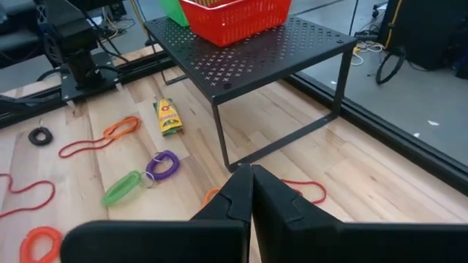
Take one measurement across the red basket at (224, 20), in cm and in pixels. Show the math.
Real size ≈ 14.2 cm
Edge pixels: (189, 23), (281, 23)
Size in the image = 281 − 189 = 92 px
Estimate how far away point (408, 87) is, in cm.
180.6
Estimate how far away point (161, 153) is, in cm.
38.4
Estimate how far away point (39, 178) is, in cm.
37.6
